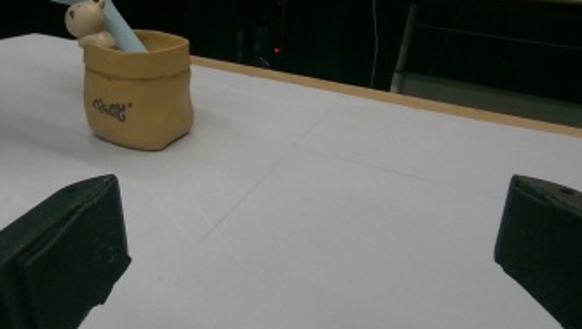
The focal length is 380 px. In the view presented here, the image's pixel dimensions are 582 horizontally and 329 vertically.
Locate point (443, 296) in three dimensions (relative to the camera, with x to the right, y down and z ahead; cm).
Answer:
(7.5, 6.5, 18.6)

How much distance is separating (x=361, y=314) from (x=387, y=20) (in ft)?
5.300

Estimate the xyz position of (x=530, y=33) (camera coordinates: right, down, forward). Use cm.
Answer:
(87.8, -47.9, 142.8)

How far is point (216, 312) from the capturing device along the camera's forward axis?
168 millimetres

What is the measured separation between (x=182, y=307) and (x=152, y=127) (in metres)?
0.156

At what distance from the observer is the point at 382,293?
0.185 meters

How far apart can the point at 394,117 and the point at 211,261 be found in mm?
261

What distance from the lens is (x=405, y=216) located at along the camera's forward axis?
0.791 ft

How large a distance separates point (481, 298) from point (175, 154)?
0.225 metres

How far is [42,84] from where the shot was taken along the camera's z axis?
1.328 feet

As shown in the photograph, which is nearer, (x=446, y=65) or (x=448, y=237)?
(x=448, y=237)

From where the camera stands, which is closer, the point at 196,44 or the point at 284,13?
the point at 196,44

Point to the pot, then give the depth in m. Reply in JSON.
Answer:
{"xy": [138, 91], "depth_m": 0.268}

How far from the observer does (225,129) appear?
33.6cm

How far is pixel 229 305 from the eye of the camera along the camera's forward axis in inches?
6.75

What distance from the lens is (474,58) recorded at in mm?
1544

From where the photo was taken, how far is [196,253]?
200mm

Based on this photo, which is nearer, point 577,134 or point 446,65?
point 577,134
